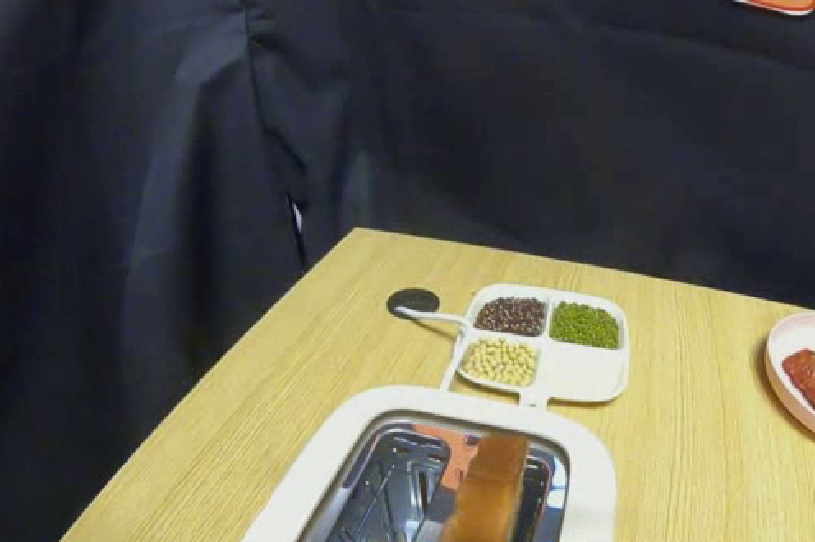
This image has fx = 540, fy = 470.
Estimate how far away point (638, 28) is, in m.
0.517
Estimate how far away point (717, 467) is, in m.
0.382
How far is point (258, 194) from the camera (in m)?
0.812
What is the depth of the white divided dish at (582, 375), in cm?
48.1
